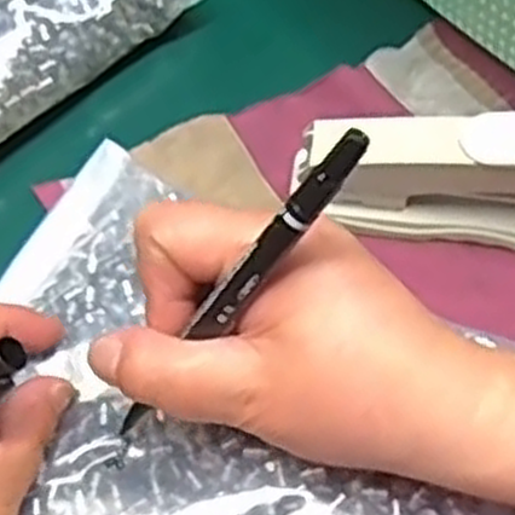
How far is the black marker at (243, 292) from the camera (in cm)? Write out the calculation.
Edges: (367, 134), (120, 433)
Actual span parallel to the image plane ≈ 10.9 cm
Apparent span = √((367 - 120)² + (433 - 134)²) = 388 px
Focal length ≈ 960 px
Distance from the camera = focal length × actual span / apparent span = 960 × 10.9 / 388 = 27.0 cm
